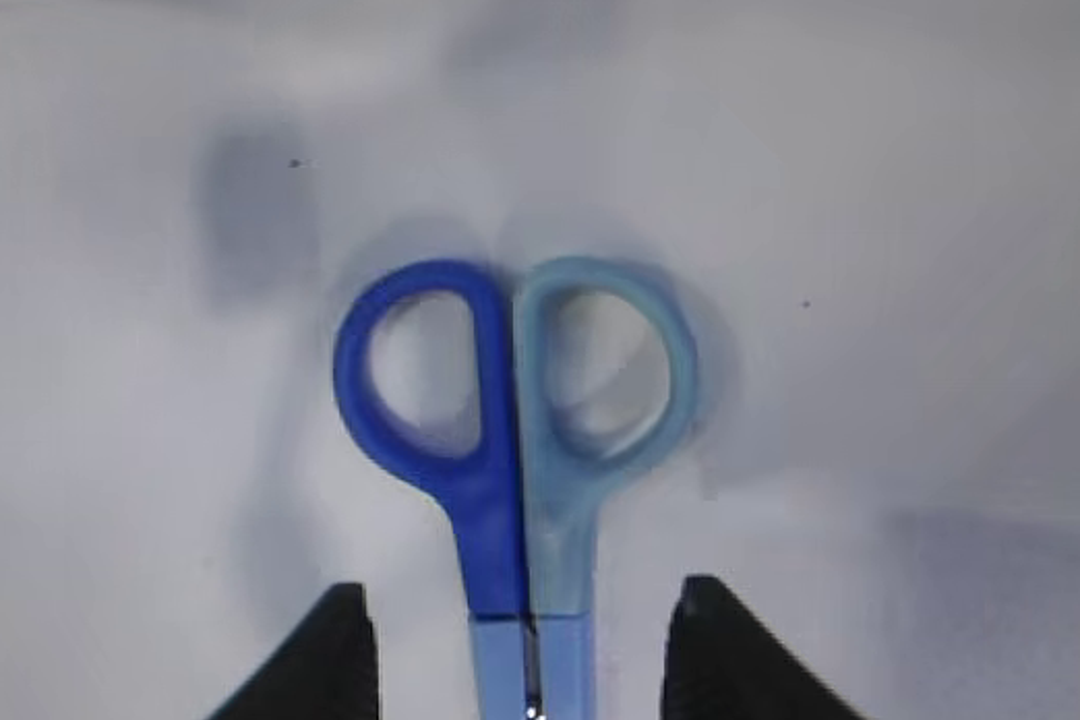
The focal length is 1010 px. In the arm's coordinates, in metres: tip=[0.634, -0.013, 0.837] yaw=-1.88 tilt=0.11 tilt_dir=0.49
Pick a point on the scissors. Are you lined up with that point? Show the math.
Scissors: at (514, 538)
Spot straight below the gripper: (526, 495)
Error right in the picture ~ -0.002 m
Error up in the picture ~ -0.007 m
Picture right, in the arm's axes = (cos(yaw), sin(yaw)) = (cos(-1.88), sin(-1.88)) = (-0.304, -0.953)
Picture up, in the arm's axes = (-sin(yaw), cos(yaw)) = (0.953, -0.304)
Move = error right * picture right + error up * picture up = -0.002 * (-0.304, -0.953) + (-0.007) * (0.953, -0.304) = (-0.006, 0.004) m
Goal = tip + move = (0.634, -0.013) + (-0.006, 0.004) = (0.628, -0.009) m
Distance to move = sqrt((-0.006)**2 + 0.004**2) = 0.007 m
Lined up (within 0.02 m)? 0.007 < 0.02, so yes
